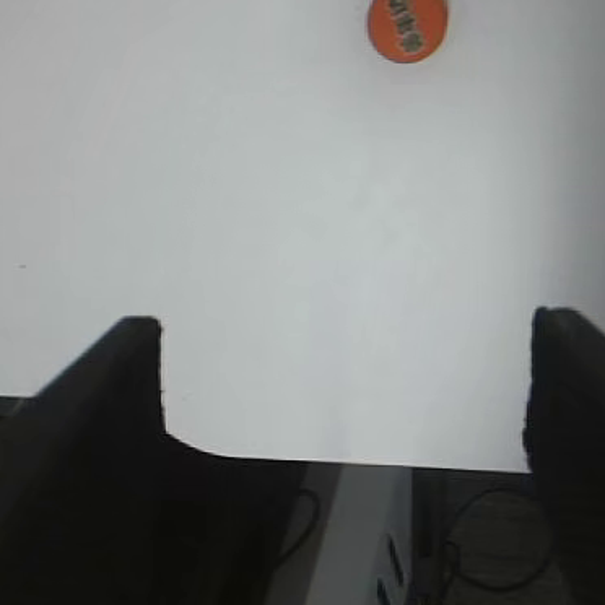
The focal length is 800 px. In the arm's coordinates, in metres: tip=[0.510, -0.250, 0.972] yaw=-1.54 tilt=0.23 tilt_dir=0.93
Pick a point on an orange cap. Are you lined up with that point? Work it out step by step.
Orange cap: pixel (407, 21)
Where the gripper would land: (429, 136)
Gap right in the image: about -0.008 m
Gap up in the image: about 0.042 m
Image right, in the arm's axes = (cos(yaw), sin(yaw)) = (cos(-1.54), sin(-1.54)) = (0.031, -1.000)
Image up, in the arm's axes = (-sin(yaw), cos(yaw)) = (1.000, 0.031)
Move = gap right * image right + gap up * image up = -0.008 * (0.031, -1.000) + 0.042 * (1.000, 0.031) = (0.042, 0.009) m
New position = tip + move = (0.510, -0.250) + (0.042, 0.009) = (0.552, -0.241) m
Distance to move = sqrt(0.042^2 + 0.009^2) = 0.043 m
Lined up (within 0.02 m)? 0.043 >= 0.02, so no
